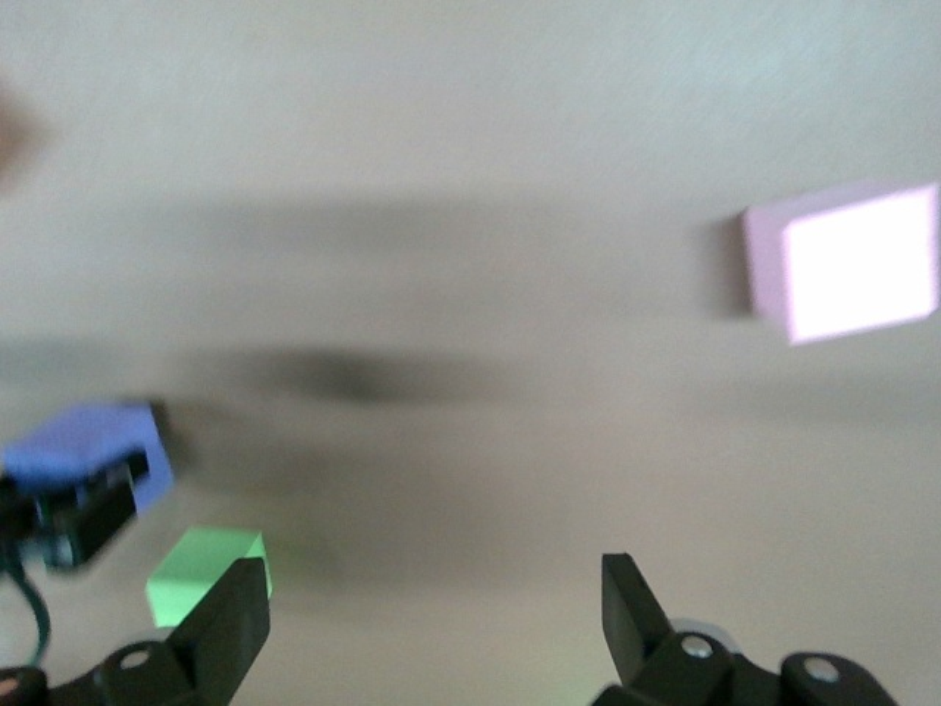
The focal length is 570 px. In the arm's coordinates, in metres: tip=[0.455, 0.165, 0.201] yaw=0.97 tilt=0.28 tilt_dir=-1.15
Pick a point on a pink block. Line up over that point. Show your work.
Pink block: pixel (841, 258)
Going straight down, the gripper lands at: (503, 335)
Error right in the picture: about 0.163 m
Error up in the picture: about 0.063 m
Picture right, in the arm's axes = (cos(yaw), sin(yaw)) = (cos(0.97), sin(0.97)) = (0.565, 0.825)
Picture up, in the arm's axes = (-sin(yaw), cos(yaw)) = (-0.825, 0.565)
Move = error right * picture right + error up * picture up = 0.163 * (0.565, 0.825) + 0.063 * (-0.825, 0.565) = (0.040, 0.170) m
Goal = tip + move = (0.455, 0.165) + (0.040, 0.170) = (0.495, 0.335) m
Length of the move = sqrt(0.040^2 + 0.170^2) = 0.175 m
Lined up already (within 0.02 m)? 0.175 >= 0.02, so no
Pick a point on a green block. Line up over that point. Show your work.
Green block: pixel (200, 558)
Going straight down, the gripper lands at: (503, 335)
Error right in the picture: about -0.210 m
Error up in the picture: about -0.161 m
Picture right, in the arm's axes = (cos(yaw), sin(yaw)) = (cos(0.97), sin(0.97)) = (0.565, 0.825)
Picture up, in the arm's axes = (-sin(yaw), cos(yaw)) = (-0.825, 0.565)
Move = error right * picture right + error up * picture up = -0.210 * (0.565, 0.825) + (-0.161) * (-0.825, 0.565) = (0.014, -0.264) m
Goal = tip + move = (0.455, 0.165) + (0.014, -0.264) = (0.469, -0.099) m
Length of the move = sqrt(0.014^2 + (-0.264)^2) = 0.264 m
Lined up already (within 0.02 m)? 0.264 >= 0.02, so no
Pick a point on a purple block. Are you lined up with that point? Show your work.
Purple block: pixel (86, 437)
Going straight down, the gripper lands at: (503, 335)
Error right in the picture: about -0.252 m
Error up in the picture: about -0.055 m
Picture right, in the arm's axes = (cos(yaw), sin(yaw)) = (cos(0.97), sin(0.97)) = (0.565, 0.825)
Picture up, in the arm's axes = (-sin(yaw), cos(yaw)) = (-0.825, 0.565)
Move = error right * picture right + error up * picture up = -0.252 * (0.565, 0.825) + (-0.055) * (-0.825, 0.565) = (-0.097, -0.239) m
Goal = tip + move = (0.455, 0.165) + (-0.097, -0.239) = (0.358, -0.074) m
Length of the move = sqrt((-0.097)^2 + (-0.239)^2) = 0.258 m
Lined up (within 0.02 m)? 0.258 >= 0.02, so no
